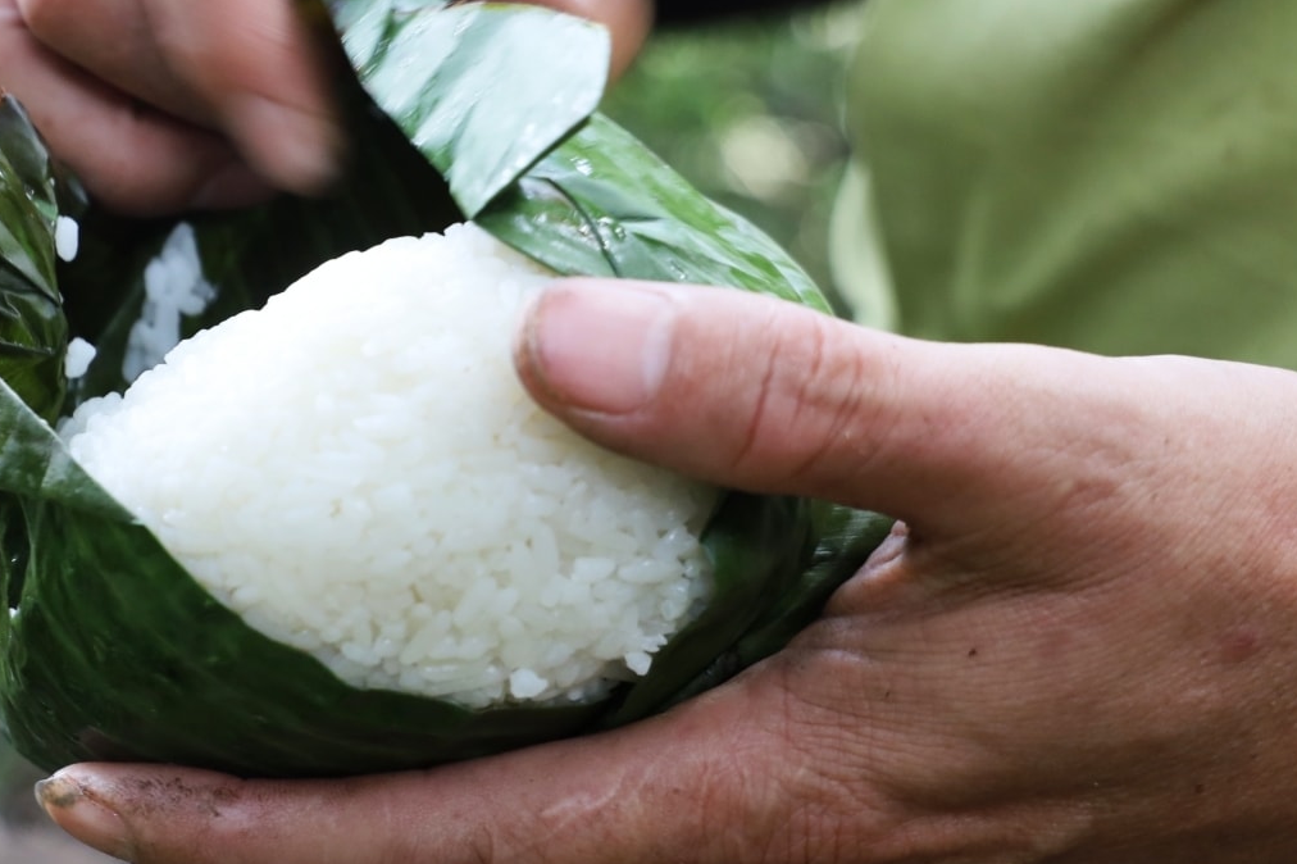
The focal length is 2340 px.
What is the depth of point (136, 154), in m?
0.355
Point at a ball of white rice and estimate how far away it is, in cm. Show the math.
Location: (401, 486)
Edges: (150, 372), (692, 614)
Apparent size = √((692 − 150)² + (614 − 372)²) = 594 px
Actual size ≈ 7.5 cm
Depth = focal length × actual size / apparent size = 2340 × 7.5 / 594 = 29.5 cm
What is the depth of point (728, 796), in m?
0.294
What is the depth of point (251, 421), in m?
0.299
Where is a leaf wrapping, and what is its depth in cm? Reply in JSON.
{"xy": [21, 315], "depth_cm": 32.8}
